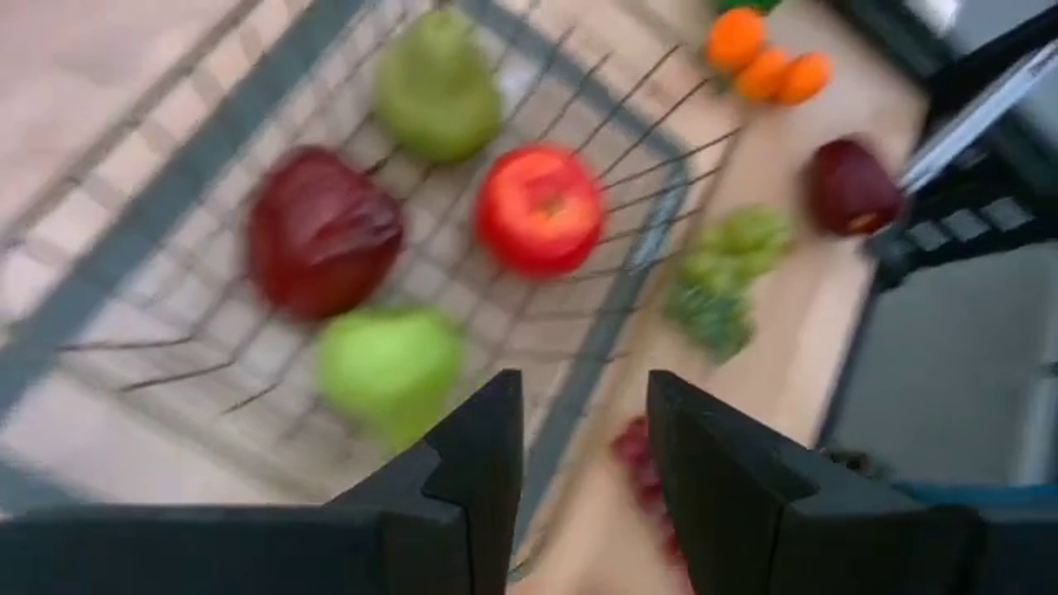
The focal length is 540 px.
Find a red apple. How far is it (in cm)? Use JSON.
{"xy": [853, 192], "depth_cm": 42.0}
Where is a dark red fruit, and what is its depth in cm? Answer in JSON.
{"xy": [324, 222], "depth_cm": 25.9}
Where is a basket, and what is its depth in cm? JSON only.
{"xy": [152, 356], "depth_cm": 28.1}
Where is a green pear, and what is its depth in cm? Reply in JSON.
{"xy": [438, 99], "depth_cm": 29.5}
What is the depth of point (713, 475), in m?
0.073
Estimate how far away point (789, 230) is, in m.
0.456
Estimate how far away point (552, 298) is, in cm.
36.8
